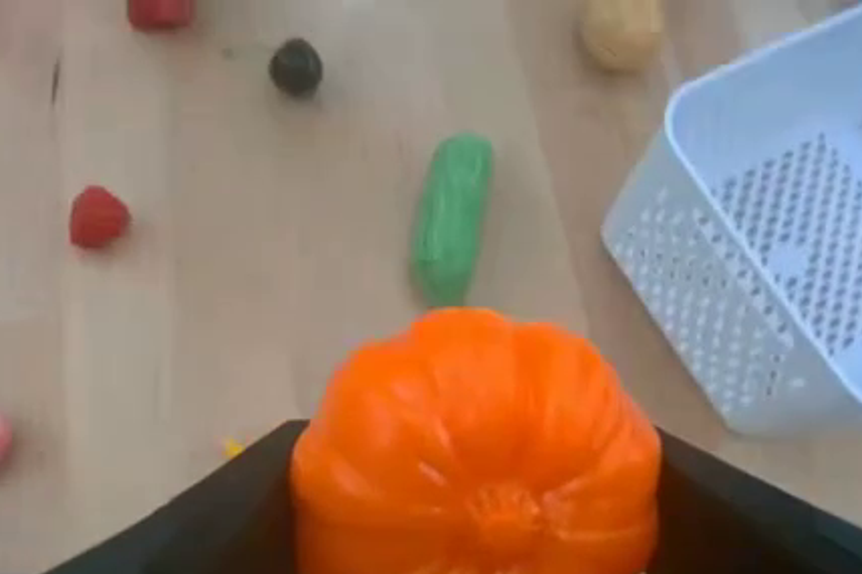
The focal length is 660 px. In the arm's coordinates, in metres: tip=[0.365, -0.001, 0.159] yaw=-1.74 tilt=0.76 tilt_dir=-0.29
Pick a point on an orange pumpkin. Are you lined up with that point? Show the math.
Orange pumpkin: pixel (476, 486)
Where the gripper would land if it went straight down: (467, 469)
Offset right in the image ≈ -0.004 m
Offset up in the image ≈ -0.008 m
Image right, in the arm's axes = (cos(yaw), sin(yaw)) = (cos(-1.74), sin(-1.74)) = (-0.168, -0.986)
Image up, in the arm's axes = (-sin(yaw), cos(yaw)) = (0.986, -0.168)
Move = offset right × image right + offset up × image up = -0.004 × (-0.168, -0.986) + (-0.008) × (0.986, -0.168) = (-0.007, 0.005) m
Target = tip + move = (0.365, -0.001) + (-0.007, 0.005) = (0.358, 0.004) m
Distance to move = √((-0.007)² + 0.005²) = 0.009 m
Lined up (within 0.02 m)? 0.009 < 0.02, so yes
